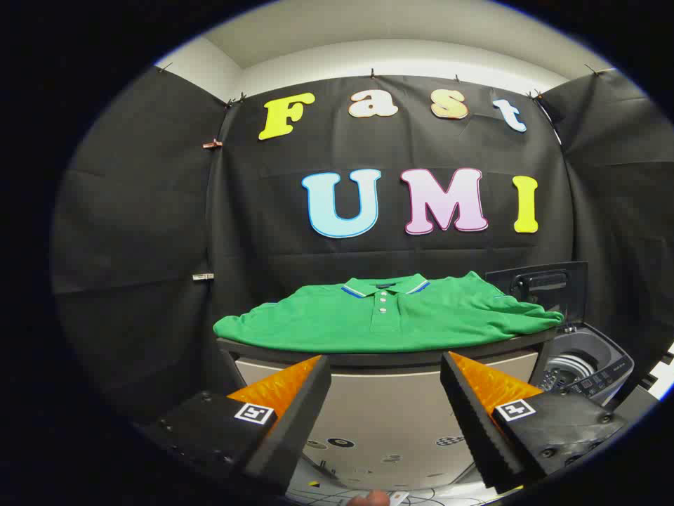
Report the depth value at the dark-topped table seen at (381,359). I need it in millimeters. ~189 millimeters
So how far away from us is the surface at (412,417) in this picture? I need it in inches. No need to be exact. ~7 inches
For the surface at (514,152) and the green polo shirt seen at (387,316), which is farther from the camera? the surface at (514,152)
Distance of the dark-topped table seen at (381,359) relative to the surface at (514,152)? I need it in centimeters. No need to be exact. ~124 centimeters
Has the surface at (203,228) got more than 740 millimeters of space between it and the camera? yes
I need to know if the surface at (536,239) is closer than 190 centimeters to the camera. yes
